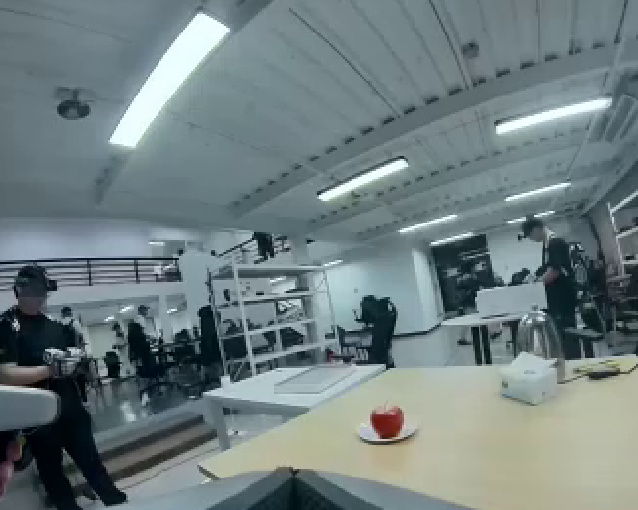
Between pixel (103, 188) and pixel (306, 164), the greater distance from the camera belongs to pixel (306, 164).
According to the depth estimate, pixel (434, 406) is 0.76 m from the camera.
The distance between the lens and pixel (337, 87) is 2.49 m.
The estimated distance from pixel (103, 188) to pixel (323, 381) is 3.01 m.
